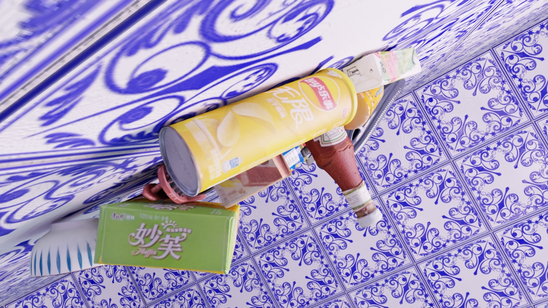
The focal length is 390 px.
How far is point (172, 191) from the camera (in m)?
0.53
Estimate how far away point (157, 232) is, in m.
0.51
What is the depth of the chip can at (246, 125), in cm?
41.1
